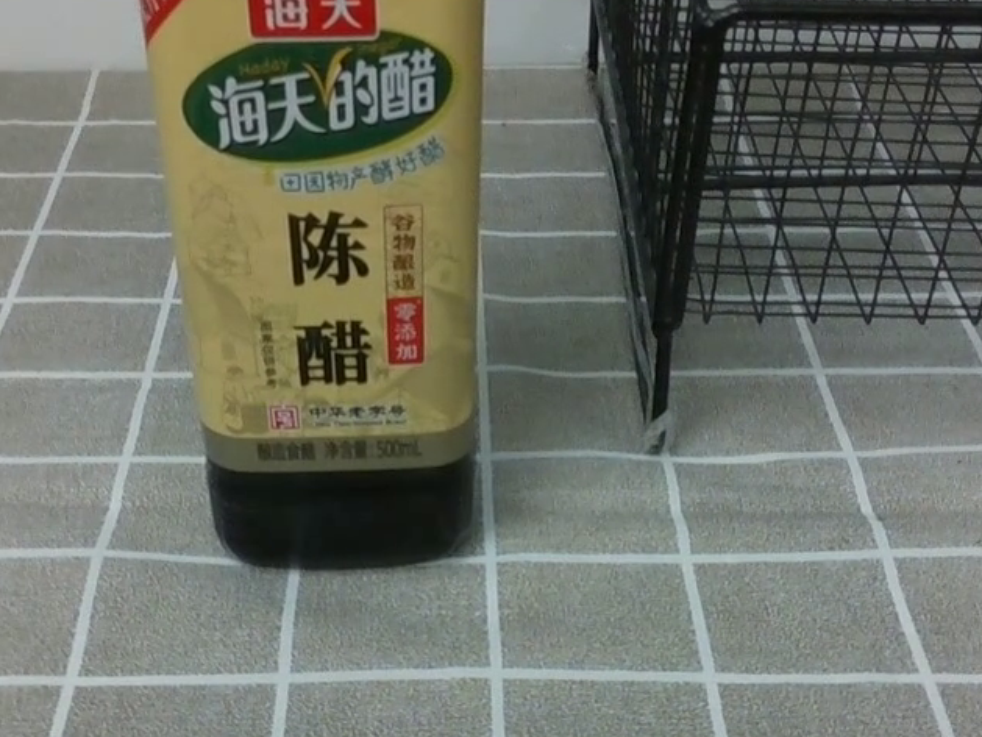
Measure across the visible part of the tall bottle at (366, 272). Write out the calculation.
Actual size ≈ 6.3 cm
Edge pixels: (178, 272), (476, 272)
Size in pixels = 476 - 178 = 298 px
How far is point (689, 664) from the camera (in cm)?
32.1
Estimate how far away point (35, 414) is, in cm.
39.3
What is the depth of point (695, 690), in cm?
31.6
